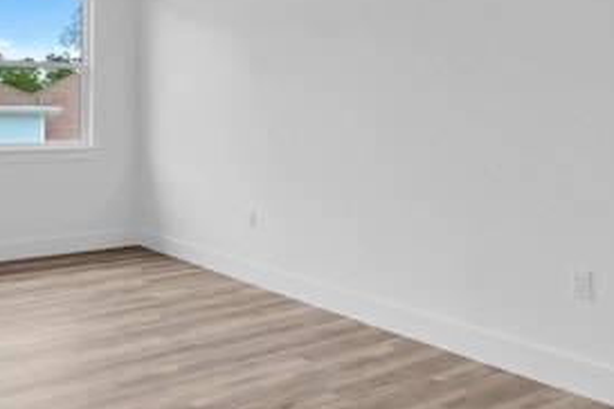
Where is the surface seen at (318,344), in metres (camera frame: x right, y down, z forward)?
(0.02, 0.70, 3.25)

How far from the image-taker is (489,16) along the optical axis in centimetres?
307

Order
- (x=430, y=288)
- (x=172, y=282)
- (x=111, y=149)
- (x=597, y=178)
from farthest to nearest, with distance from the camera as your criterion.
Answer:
(x=111, y=149) > (x=172, y=282) > (x=430, y=288) > (x=597, y=178)

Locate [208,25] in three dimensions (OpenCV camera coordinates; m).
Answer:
(-0.77, -1.37, 4.57)

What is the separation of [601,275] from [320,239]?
4.92 ft

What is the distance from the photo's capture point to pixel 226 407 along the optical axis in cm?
244

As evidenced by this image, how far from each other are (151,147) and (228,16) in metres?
1.41

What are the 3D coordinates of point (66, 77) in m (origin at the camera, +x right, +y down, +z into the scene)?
(-2.10, -1.11, 5.00)

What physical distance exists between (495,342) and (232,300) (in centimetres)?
150

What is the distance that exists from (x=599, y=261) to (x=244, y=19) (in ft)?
8.57

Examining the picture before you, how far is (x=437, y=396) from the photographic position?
2.76m

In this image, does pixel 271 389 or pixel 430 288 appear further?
pixel 430 288

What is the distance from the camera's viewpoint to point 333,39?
3.72 meters

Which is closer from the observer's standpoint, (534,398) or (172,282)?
(534,398)

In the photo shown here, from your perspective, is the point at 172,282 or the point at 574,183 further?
the point at 172,282

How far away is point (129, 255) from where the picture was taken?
498 cm

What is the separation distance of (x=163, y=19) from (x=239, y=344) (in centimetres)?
305

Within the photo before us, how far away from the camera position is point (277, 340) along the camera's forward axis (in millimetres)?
3262

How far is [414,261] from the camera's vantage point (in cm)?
343

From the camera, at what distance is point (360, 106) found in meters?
3.61

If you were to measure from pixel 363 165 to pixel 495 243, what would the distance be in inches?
32.4

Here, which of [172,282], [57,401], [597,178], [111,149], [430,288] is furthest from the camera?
[111,149]

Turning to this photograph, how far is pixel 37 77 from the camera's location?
4.76m
